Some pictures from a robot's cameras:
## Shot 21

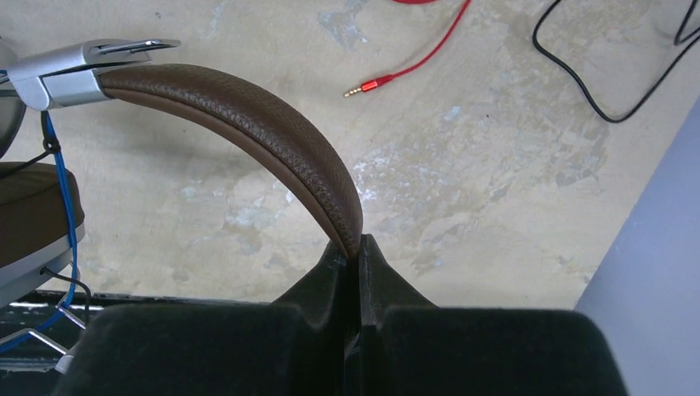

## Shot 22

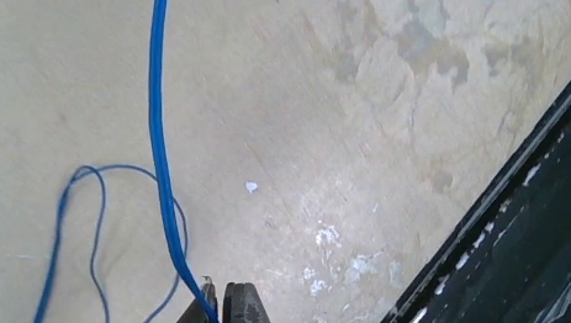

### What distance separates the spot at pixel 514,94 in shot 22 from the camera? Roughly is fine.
About 318 mm

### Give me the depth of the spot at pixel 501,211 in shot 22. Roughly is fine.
About 301 mm

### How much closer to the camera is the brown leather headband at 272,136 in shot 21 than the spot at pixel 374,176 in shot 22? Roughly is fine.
174 mm

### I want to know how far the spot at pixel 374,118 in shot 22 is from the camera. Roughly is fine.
About 282 mm

